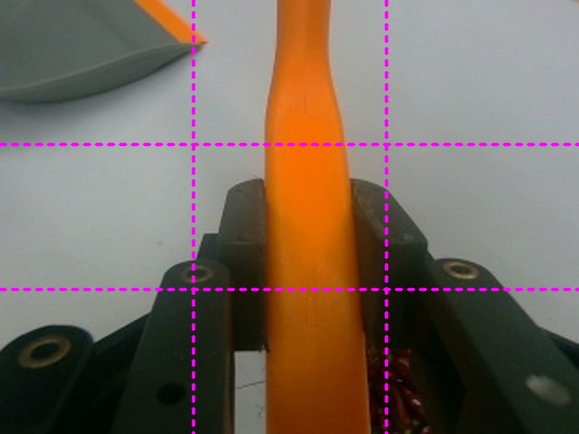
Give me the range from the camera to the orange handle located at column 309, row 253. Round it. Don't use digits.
Nine centimetres

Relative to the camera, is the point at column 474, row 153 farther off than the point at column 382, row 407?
Yes

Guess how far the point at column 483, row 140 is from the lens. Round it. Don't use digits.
Twenty-one centimetres

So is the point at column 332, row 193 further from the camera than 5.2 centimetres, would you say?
Yes

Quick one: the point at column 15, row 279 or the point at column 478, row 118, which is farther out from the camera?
The point at column 478, row 118

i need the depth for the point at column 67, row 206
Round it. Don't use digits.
Twenty-one centimetres

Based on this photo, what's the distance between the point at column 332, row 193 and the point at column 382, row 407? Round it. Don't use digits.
Eleven centimetres

